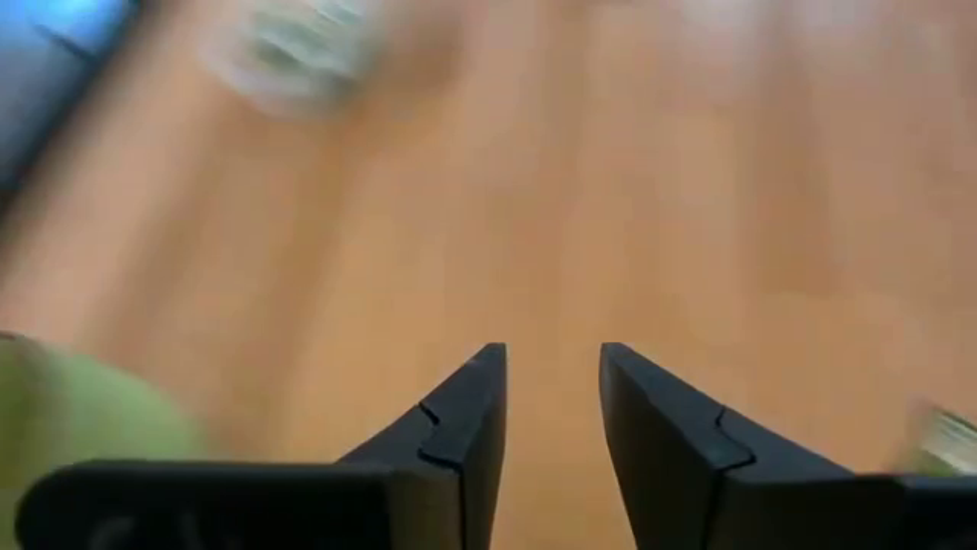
**Question:** Compute the lateral displacement of the green packet from the center of the fingertips. Answer in centimeters.
**Answer:** right: 19.6 centimetres

**Question:** Robot, how far up or down in your own frame do you need to shift to line up with the green packet? Answer in centimeters.
**Answer:** down: 9.5 centimetres

**Question:** Range to the green packet? Answer in centimeters.
**Answer:** 22.4 centimetres

